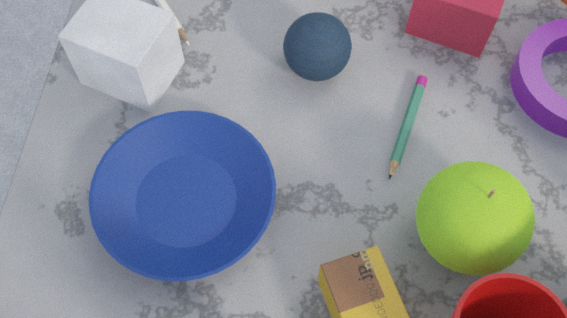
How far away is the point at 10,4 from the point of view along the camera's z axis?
1452 millimetres

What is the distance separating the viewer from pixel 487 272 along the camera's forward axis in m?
0.443

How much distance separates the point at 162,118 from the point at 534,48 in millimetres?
328

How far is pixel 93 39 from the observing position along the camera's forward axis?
49.5cm

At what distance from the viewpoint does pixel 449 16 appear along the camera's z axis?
21.44 inches

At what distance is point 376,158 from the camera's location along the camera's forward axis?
526mm

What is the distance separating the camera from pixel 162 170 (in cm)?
51.5

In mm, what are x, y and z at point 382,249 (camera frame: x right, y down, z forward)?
(77, 70, 490)

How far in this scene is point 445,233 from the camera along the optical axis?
43.2cm

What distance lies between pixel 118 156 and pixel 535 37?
37.5 cm

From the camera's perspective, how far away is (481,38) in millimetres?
552

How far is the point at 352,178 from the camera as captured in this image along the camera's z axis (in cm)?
51.8

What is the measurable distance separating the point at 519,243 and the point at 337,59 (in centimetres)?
20.4

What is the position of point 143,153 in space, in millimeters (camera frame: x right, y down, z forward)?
(-115, -4, 514)

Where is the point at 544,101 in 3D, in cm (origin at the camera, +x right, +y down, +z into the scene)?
(21.9, -4.9, 52.5)
